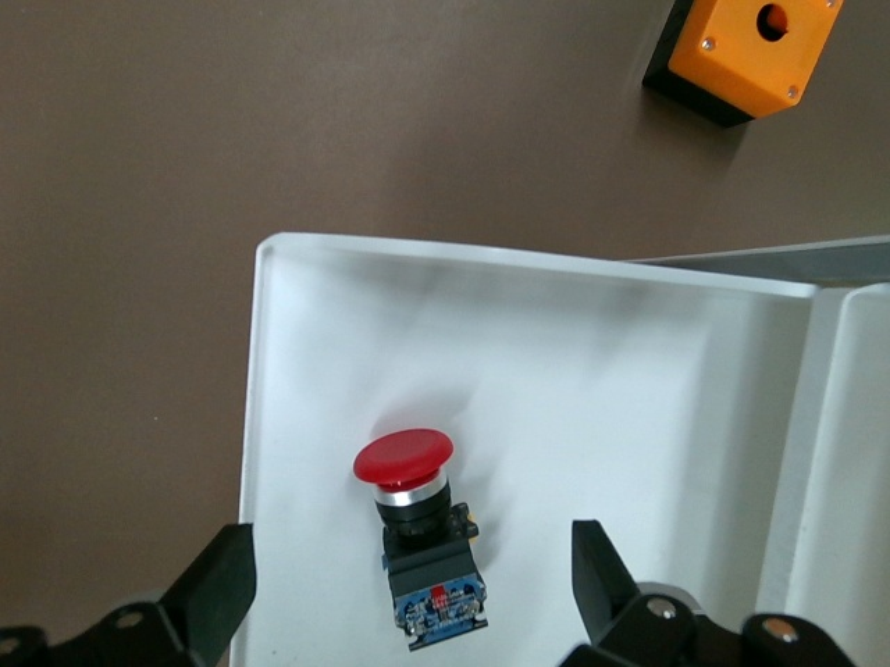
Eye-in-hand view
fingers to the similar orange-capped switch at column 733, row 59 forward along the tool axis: 179 mm
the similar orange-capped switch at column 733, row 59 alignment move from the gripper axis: right 184 mm / up 206 mm
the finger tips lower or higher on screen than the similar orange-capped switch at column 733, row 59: lower
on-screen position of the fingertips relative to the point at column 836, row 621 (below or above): above
